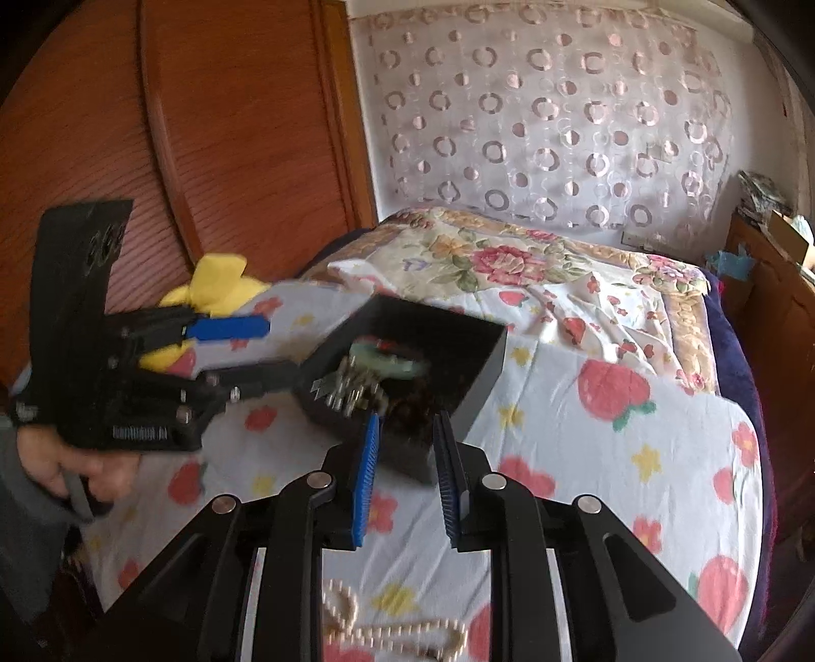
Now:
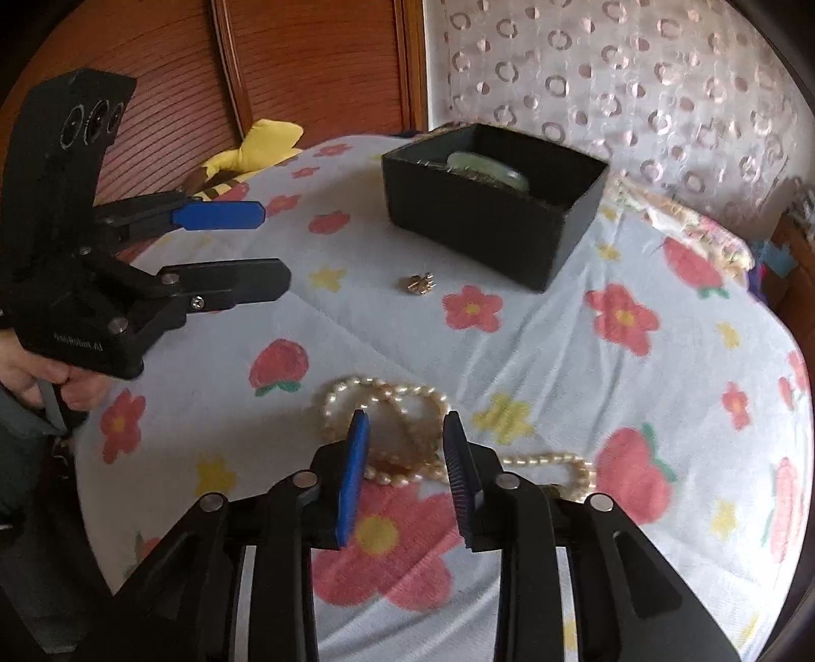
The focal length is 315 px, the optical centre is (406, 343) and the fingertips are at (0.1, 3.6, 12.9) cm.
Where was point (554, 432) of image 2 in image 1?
[434, 609]
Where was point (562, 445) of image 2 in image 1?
[441, 616]
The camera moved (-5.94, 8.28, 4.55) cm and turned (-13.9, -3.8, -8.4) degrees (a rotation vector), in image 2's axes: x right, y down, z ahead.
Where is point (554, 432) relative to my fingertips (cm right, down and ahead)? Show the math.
Same point in image 1: (434, 609)
Lens distortion: too large to triangulate
Depth ~ 12.5 cm
Right of the camera ~ 6.6 cm
Down from the camera ~ 4.0 cm
Offset = (right, down, depth) - fingertips = (6.6, 4.0, 12.5) - (0.1, 3.6, 12.9) = (6.5, 0.4, -0.4) cm
Between the fingers? no
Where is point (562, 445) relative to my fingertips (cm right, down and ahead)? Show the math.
Same point in image 1: (441, 616)
Lens distortion: too large to triangulate
Depth ~ 12.0 cm
Right of the camera ~ 6.8 cm
Down from the camera ~ 4.4 cm
Offset = (right, down, depth) - fingertips = (6.8, 4.4, 12.0) - (0.1, 3.6, 12.9) = (6.7, 0.8, -0.9) cm
Between the fingers? no
